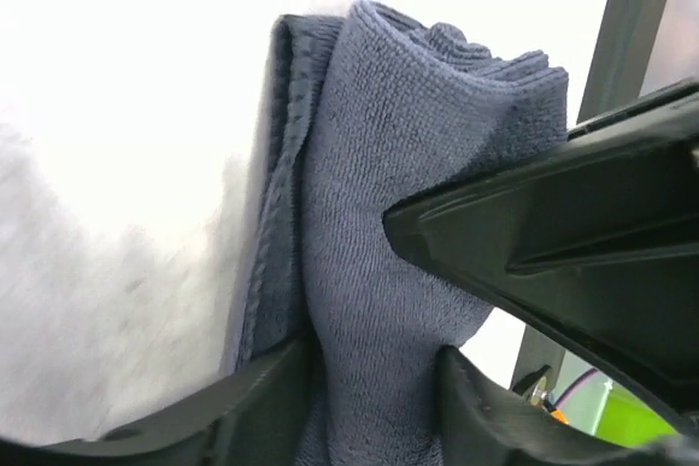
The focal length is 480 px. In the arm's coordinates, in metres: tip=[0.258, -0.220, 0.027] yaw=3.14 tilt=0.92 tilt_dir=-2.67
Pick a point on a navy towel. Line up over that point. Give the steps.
Navy towel: at (392, 107)
Going straight down, the gripper lands at: (367, 348)
Error right in the picture ~ -0.003 m
Error up in the picture ~ 0.073 m
Picture right, in the arm's axes = (cos(yaw), sin(yaw)) = (cos(3.14), sin(3.14)) = (-1.000, 0.002)
Picture up, in the arm's axes = (-sin(yaw), cos(yaw)) = (-0.002, -1.000)
Move = error right * picture right + error up * picture up = -0.003 * (-1.000, 0.002) + 0.073 * (-0.002, -1.000) = (0.003, -0.073) m
Target = tip + move = (0.258, -0.220) + (0.003, -0.073) = (0.261, -0.293) m
Distance to move = sqrt(0.003**2 + (-0.073)**2) = 0.073 m
Lined up to begin with (within 0.02 m)? 0.073 >= 0.02, so no
